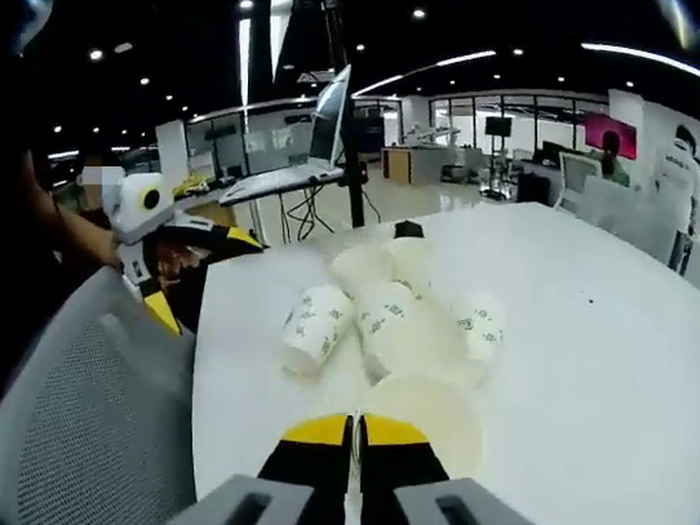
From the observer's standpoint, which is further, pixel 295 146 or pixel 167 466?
pixel 295 146

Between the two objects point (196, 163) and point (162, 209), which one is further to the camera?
point (196, 163)

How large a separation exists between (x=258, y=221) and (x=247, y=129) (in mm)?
4157

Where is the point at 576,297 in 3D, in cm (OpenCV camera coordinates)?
(39.8, 5.2, 35.4)

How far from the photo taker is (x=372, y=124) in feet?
17.103

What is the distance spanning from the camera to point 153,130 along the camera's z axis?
3.892 metres

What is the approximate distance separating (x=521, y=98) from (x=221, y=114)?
5.802 meters

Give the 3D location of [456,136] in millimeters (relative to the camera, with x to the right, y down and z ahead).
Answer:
(2107, -2566, 4743)

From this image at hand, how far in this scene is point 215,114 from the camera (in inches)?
177.40

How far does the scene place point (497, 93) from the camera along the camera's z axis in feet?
12.968

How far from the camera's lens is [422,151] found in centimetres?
425.3

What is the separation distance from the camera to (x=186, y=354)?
30.9cm

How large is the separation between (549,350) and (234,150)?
583.6cm

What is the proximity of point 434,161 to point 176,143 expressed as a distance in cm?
481.3

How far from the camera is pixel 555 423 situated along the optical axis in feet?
0.571

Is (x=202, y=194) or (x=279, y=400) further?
(x=202, y=194)

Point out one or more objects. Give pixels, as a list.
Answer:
- grey mesh chair [80,404]

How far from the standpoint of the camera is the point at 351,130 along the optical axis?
2.067ft
